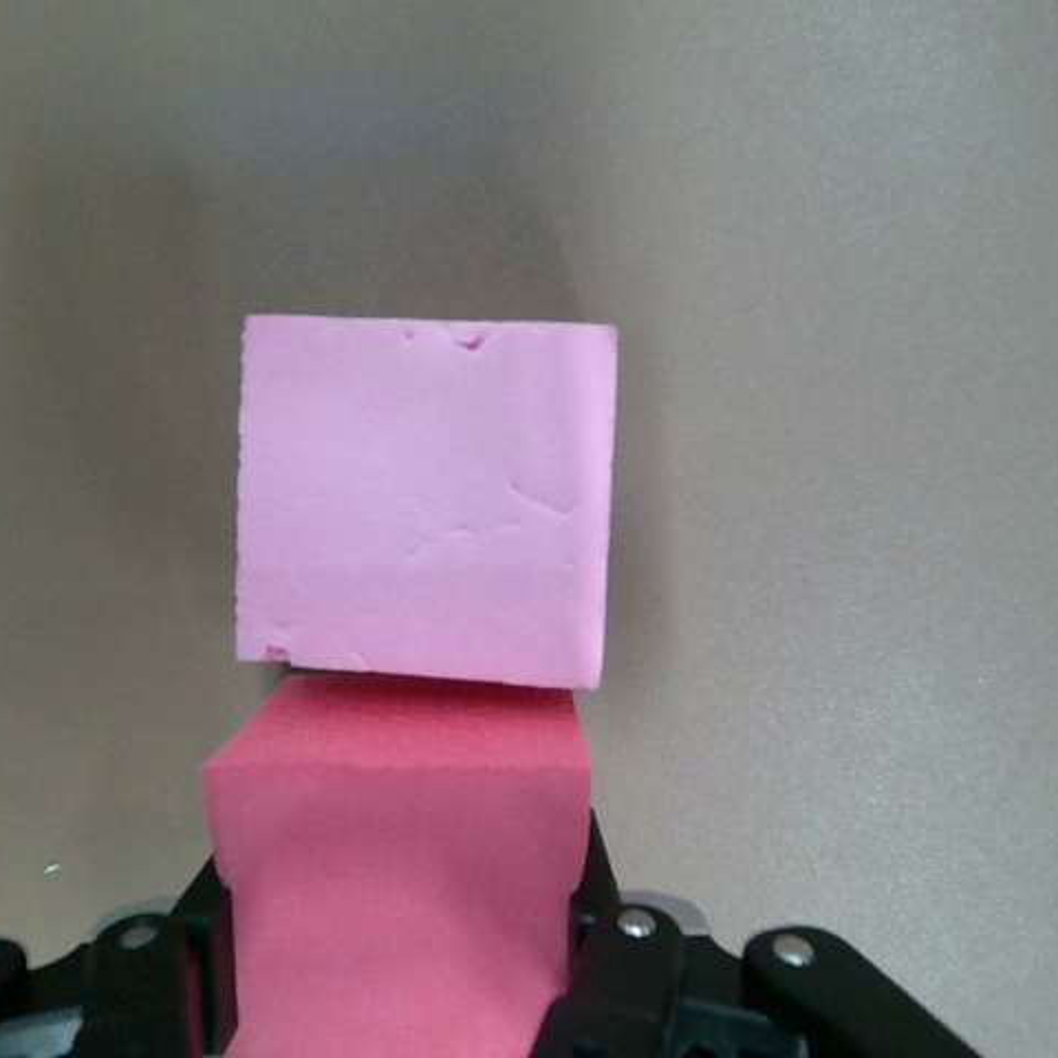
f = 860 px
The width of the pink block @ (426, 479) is 0.06 meters.
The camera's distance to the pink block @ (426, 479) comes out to 0.14 meters.
